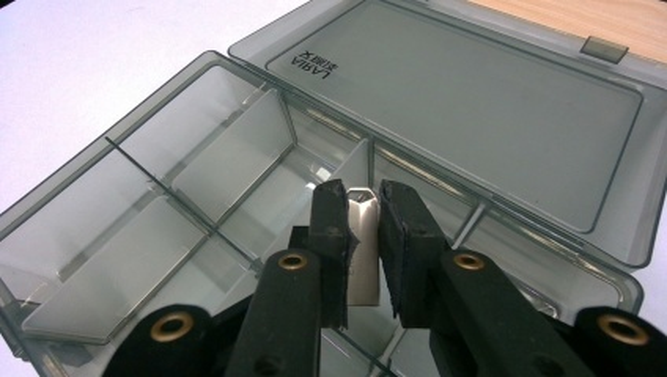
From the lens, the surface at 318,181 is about 17.5 centimetres away.
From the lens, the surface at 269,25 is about 20.4 centimetres away.
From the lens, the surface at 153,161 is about 17.0 centimetres away.
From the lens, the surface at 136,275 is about 13.8 centimetres away.
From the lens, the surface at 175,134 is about 17.3 centimetres away.
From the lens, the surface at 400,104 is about 18.2 centimetres away.
